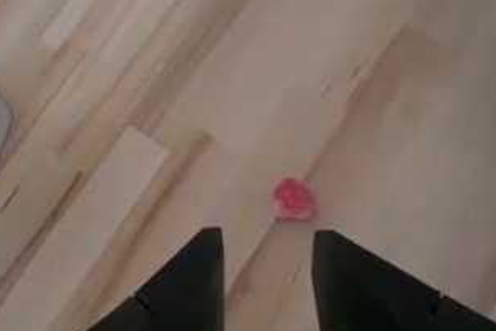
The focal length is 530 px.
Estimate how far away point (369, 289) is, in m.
0.08
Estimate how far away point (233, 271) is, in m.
0.36
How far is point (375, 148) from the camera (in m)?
0.36
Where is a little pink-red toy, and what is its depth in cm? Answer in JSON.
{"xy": [293, 199], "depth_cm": 34.2}
